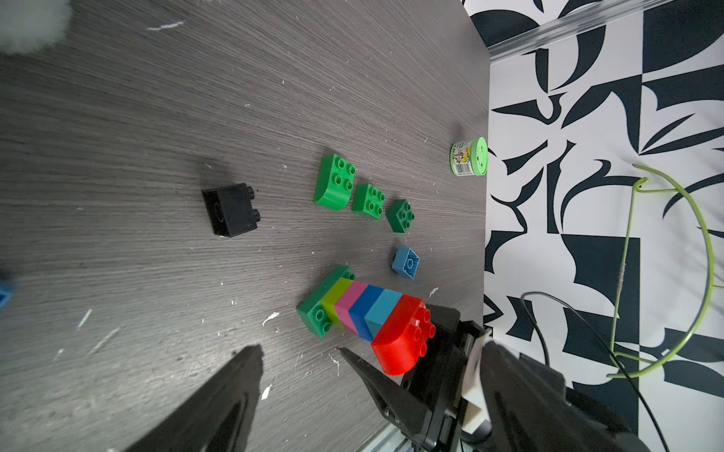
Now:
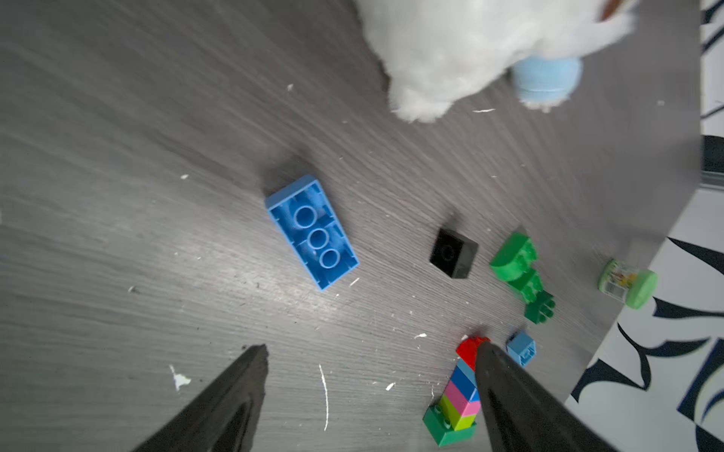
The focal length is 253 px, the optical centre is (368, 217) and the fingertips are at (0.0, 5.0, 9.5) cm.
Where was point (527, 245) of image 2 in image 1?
[336, 162]
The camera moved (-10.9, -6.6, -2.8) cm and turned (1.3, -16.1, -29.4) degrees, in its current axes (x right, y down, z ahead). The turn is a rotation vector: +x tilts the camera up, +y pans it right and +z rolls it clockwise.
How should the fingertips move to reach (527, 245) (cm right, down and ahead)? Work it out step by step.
In image 1: (336, 162)
Lens distortion: small
With the camera's turn undone = (336, 162) rotated by (-1.3, 16.1, 29.4) degrees = (435, 176)
Disparity in x = 435 - 527 = -92 px
Pixels from centre = 435 - 368 = 67 px
Depth = (focal length × move right - pixels from centre × move ahead) / disparity = (253 × (-10.9) - 67 × (-2.8)) / (-92) = (-2757.7 - (-187.6)) / (-92) = -2570.1 / (-92) = 27.9 cm
Right of the camera ≈ 17.5 cm
Down from the camera ≈ 2.9 cm
Offset = (right, down, depth) - fingertips = (17.5, 2.9, 27.9) - (0.0, 5.0, 9.5) = (17.5, -2.1, 18.4) cm
If I closed now, would that point be between the fingertips? no
